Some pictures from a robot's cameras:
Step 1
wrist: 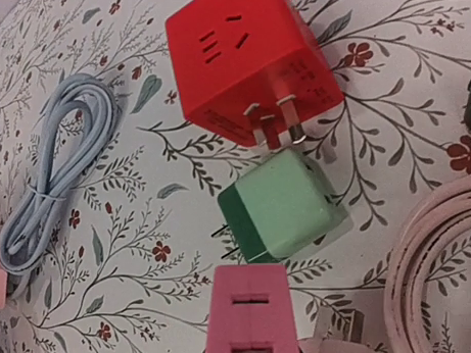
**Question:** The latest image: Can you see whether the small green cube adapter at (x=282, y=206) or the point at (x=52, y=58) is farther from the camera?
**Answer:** point at (x=52, y=58)

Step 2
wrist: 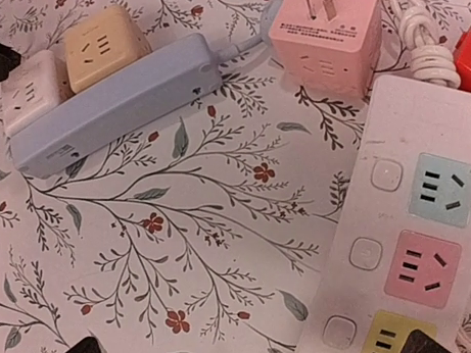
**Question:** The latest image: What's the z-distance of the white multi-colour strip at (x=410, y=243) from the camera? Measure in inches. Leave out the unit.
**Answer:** 6.1

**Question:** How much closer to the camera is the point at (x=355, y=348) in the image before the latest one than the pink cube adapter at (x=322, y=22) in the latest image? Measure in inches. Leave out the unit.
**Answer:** 2.9

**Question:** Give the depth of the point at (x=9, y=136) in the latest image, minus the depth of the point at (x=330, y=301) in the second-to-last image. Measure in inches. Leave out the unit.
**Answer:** 3.0

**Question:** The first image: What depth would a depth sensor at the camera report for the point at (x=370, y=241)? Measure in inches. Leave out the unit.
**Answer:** 5.9

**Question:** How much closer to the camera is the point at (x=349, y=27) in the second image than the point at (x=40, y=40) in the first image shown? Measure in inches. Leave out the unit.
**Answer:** 7.9

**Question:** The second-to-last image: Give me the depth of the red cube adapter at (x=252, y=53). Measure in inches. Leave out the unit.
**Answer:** 5.1

